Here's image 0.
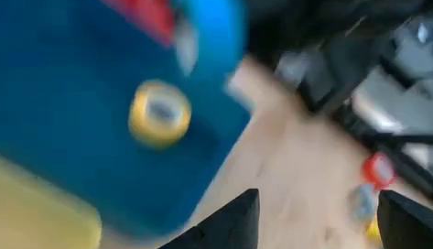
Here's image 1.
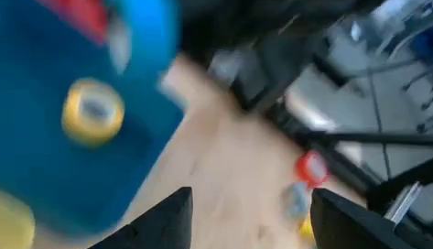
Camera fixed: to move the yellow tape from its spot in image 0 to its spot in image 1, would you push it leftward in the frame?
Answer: yes
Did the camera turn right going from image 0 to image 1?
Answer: yes
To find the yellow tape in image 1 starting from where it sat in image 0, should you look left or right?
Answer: left
